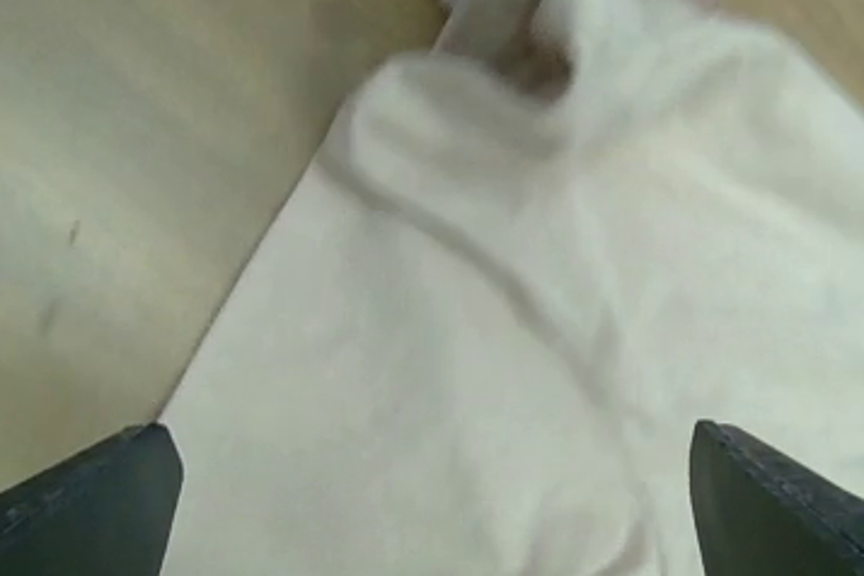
end effector approach distance the cloth at pixel (598, 223) ... 0.17 m
the cloth at pixel (598, 223) sideways distance from gripper ... 0.05 m to the right
